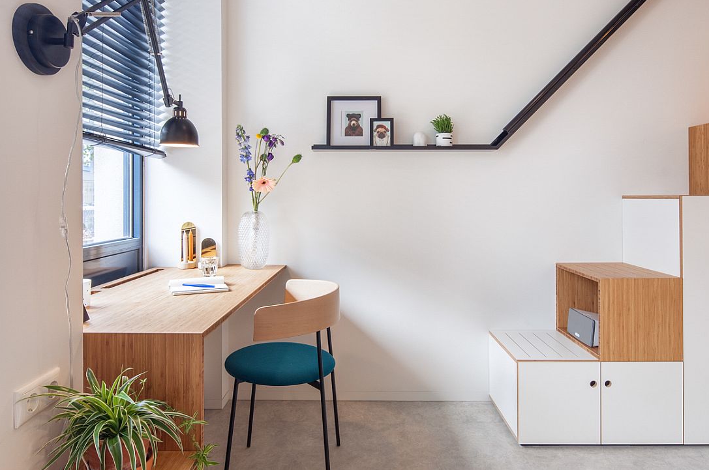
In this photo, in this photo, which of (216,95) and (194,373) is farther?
(216,95)

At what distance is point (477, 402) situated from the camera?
256 cm

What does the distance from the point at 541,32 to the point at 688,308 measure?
1542 millimetres

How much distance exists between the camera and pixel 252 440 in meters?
2.18

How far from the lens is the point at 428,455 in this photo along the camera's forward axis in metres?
2.04

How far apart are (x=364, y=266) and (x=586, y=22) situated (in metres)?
1.78

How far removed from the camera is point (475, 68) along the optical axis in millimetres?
2455

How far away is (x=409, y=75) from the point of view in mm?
2479

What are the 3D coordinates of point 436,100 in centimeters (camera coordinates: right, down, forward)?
(45, -73, 248)

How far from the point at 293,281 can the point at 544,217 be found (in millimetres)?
1379

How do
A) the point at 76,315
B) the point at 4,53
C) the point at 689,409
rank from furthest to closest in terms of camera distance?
the point at 689,409
the point at 76,315
the point at 4,53

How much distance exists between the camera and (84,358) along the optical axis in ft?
4.33

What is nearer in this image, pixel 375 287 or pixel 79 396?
pixel 79 396

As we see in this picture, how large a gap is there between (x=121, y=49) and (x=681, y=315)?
2816mm

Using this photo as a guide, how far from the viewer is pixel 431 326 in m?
2.57

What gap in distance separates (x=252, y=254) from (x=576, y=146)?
1.81 meters

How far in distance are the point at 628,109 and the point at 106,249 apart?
8.89 feet

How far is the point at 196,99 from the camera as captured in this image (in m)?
2.47

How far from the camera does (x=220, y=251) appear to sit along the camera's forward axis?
8.26 feet

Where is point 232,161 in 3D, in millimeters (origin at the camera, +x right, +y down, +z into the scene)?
(-666, -406, 2569)

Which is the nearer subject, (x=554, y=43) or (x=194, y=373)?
(x=194, y=373)

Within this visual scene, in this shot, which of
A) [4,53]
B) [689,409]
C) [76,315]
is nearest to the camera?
[4,53]

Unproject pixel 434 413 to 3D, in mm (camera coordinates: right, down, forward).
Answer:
(412, 910, 2441)
